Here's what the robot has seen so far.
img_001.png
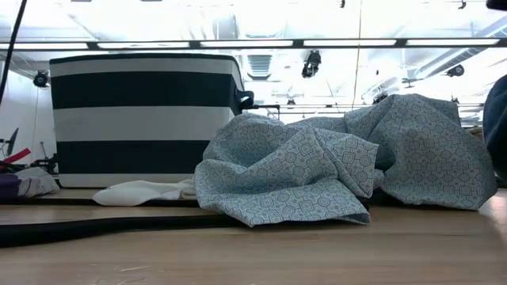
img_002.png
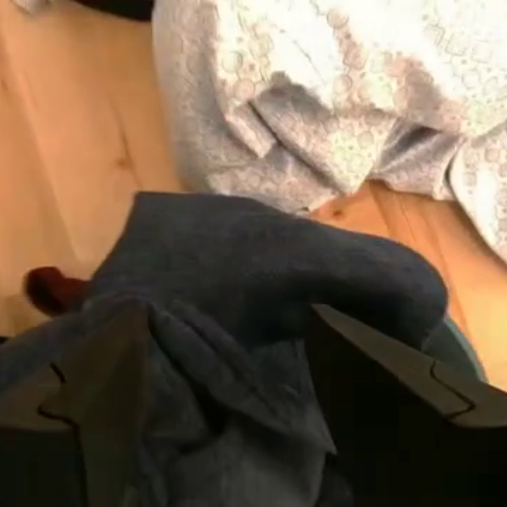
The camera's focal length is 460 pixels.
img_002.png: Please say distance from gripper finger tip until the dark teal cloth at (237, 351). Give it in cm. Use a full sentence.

The distance separating the dark teal cloth at (237, 351) from the fingertips is 0.7 cm.

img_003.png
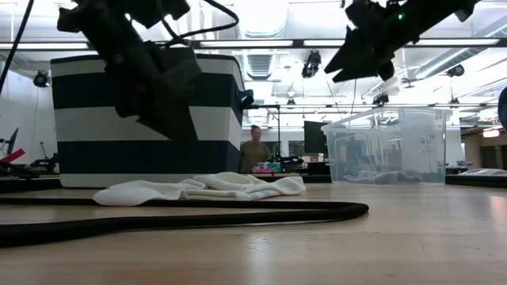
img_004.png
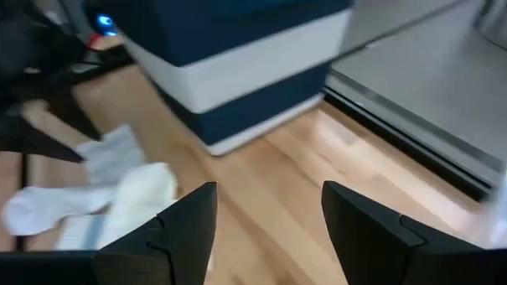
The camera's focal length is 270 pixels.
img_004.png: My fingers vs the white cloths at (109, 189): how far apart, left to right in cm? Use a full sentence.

Compared with the fingertips, the white cloths at (109, 189) sits off to the side by 19.0 cm left.

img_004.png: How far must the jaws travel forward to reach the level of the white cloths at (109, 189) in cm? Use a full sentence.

Along where the gripper points, the separation between its tips and the white cloths at (109, 189) is 21.4 cm.

